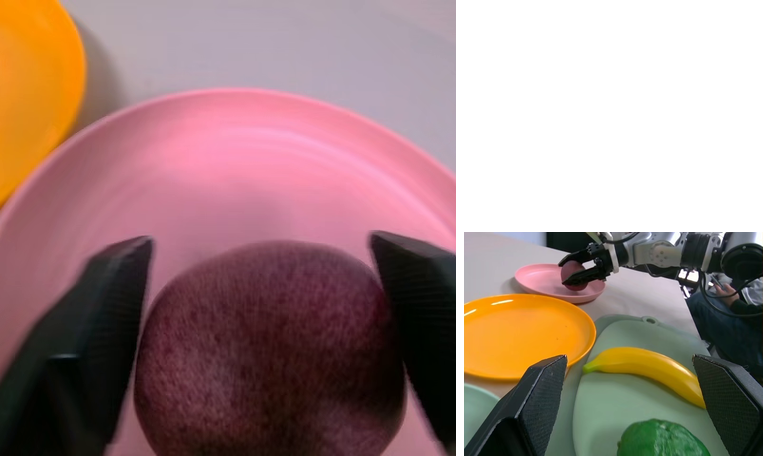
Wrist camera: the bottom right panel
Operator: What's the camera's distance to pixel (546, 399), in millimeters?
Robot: 73
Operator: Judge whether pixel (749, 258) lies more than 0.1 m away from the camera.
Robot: yes
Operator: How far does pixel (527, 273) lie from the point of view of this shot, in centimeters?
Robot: 43.7
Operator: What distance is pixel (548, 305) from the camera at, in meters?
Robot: 0.333
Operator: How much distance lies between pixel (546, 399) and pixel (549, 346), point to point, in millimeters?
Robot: 197
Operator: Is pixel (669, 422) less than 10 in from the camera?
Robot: yes
